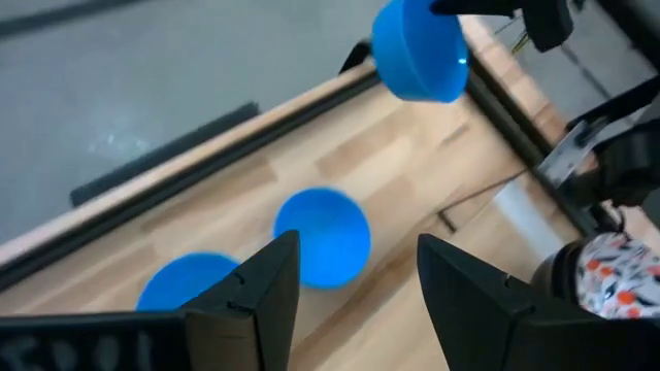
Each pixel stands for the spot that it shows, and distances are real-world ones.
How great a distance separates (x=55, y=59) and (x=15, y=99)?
0.21 metres

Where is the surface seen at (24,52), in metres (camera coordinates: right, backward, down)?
(-1.141, -1.225, -0.507)

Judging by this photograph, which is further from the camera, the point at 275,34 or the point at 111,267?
the point at 275,34

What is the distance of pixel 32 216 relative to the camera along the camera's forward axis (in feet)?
3.44

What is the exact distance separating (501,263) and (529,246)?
48 mm

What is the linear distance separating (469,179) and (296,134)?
0.30 m

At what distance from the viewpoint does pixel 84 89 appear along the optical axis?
48.92 inches

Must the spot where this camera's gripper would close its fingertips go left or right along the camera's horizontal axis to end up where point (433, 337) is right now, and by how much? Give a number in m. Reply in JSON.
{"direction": "right", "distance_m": 0.080}

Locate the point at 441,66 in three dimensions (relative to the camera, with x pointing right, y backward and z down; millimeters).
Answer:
(118, -361, -133)

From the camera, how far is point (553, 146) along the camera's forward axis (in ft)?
2.09

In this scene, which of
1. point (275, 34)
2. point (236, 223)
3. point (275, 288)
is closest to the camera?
point (275, 288)

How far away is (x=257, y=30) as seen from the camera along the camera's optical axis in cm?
159.1

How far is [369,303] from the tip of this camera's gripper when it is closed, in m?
0.36

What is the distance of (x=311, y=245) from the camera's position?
0.44 m

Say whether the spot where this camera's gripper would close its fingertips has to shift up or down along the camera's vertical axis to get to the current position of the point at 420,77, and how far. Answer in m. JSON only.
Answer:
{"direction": "up", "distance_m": 0.123}

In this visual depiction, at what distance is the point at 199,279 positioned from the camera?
37.2 cm

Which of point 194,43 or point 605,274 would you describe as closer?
point 605,274

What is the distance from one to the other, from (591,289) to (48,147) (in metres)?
1.49

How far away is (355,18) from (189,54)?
0.92m

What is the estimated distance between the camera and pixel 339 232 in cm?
44.6

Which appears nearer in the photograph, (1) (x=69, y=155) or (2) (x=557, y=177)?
(2) (x=557, y=177)

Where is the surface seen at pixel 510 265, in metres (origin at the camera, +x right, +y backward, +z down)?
(0.186, -0.346, 0.080)

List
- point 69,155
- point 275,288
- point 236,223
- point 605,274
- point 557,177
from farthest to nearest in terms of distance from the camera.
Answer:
1. point 69,155
2. point 557,177
3. point 236,223
4. point 605,274
5. point 275,288

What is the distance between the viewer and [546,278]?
0.947ft

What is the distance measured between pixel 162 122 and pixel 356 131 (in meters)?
1.05

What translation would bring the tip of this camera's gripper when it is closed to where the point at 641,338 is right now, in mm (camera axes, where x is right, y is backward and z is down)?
(25, 72, -2)

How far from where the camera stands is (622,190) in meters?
0.51
